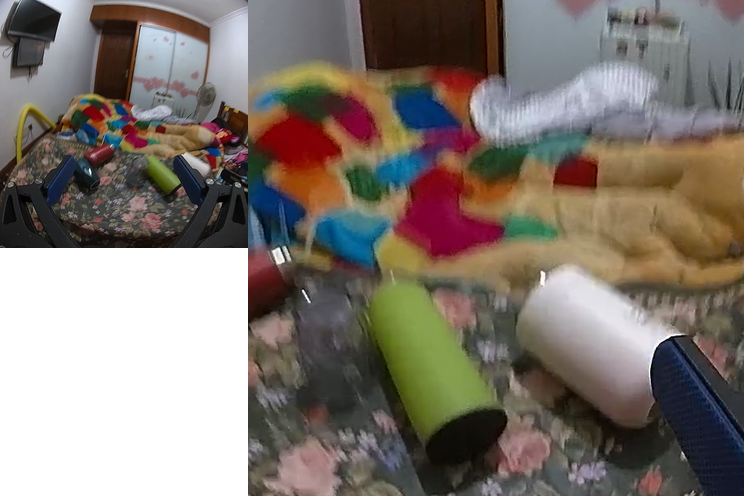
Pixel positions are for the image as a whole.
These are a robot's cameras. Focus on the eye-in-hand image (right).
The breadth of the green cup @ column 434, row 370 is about 65 millimeters.
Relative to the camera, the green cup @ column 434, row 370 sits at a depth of 358 millimeters.
